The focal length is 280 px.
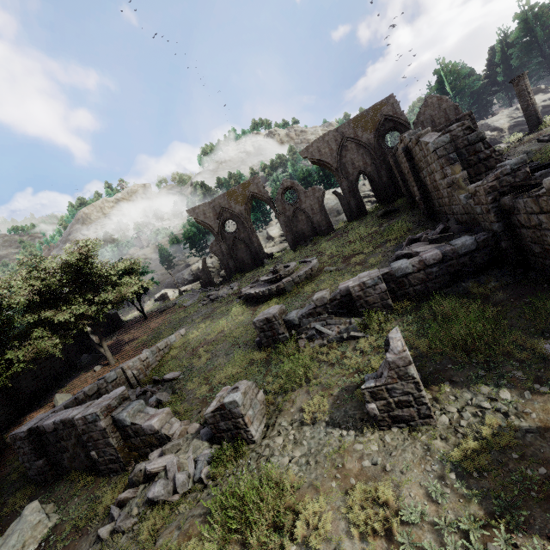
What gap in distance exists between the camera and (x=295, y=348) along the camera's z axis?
11.4 meters

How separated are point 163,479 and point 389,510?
573cm

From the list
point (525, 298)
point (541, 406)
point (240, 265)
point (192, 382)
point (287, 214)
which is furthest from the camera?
point (240, 265)

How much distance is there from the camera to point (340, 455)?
20.9ft

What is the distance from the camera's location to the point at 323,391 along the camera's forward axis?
8594mm

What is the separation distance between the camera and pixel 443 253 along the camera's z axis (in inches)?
400

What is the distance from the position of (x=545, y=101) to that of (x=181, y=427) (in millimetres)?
49578

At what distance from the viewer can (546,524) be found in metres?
4.15

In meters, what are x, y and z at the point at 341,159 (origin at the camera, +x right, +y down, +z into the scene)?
(7.24, -12.56, 29.88)

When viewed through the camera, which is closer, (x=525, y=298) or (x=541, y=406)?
(x=541, y=406)

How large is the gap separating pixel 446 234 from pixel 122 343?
1108 inches

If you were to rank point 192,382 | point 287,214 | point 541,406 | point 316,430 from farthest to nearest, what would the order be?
1. point 287,214
2. point 192,382
3. point 316,430
4. point 541,406

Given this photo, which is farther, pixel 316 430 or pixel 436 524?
pixel 316 430

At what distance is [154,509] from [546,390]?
30.1 feet

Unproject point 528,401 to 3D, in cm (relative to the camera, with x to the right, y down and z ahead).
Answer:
(530, 265, 574)

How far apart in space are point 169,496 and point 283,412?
3.60 metres

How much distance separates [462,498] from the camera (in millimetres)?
4871

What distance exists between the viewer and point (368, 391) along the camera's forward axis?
6473 millimetres

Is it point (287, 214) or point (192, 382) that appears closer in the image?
point (192, 382)

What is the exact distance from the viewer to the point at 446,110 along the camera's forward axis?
2586 centimetres

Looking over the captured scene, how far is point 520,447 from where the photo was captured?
5.15 meters

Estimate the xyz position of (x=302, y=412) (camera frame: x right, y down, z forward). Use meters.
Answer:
(0.83, 4.08, 8.13)

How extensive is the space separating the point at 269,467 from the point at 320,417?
1.93 metres
